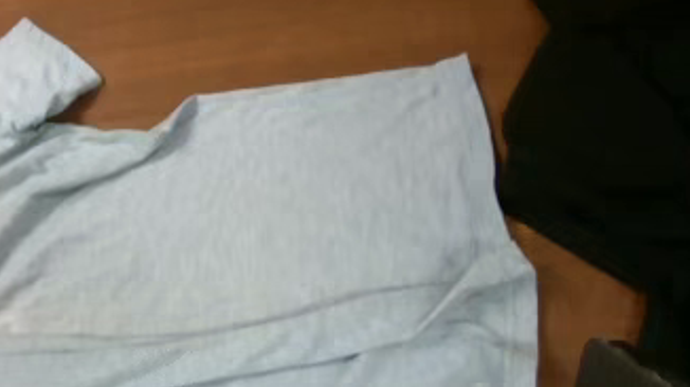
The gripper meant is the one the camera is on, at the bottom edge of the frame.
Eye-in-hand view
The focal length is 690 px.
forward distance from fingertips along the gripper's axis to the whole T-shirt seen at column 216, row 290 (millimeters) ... 324
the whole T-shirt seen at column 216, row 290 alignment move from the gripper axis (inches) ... 1.3 to the left; 9.7 down
